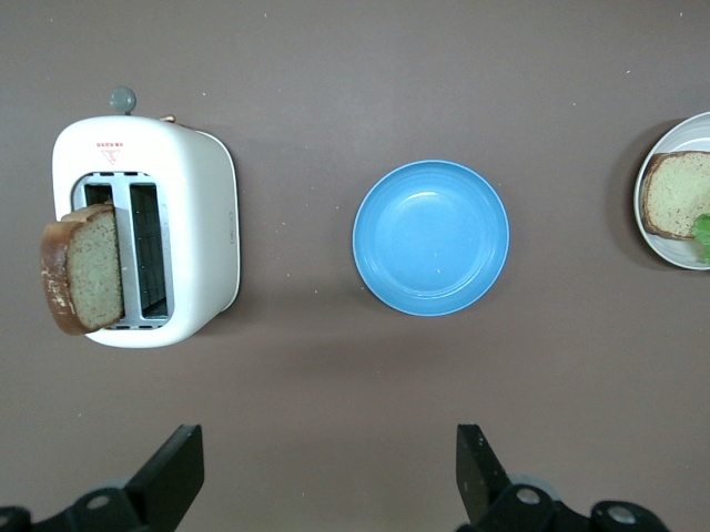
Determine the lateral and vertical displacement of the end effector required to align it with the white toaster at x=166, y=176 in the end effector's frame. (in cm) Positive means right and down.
[-16.5, -12.8]
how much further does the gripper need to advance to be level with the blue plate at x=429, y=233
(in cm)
40.0
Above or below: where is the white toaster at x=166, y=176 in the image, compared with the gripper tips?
above
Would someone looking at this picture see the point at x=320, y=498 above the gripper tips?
no
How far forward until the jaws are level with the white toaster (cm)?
23.8
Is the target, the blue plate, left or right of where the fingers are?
right
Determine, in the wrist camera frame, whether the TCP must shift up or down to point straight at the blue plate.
up
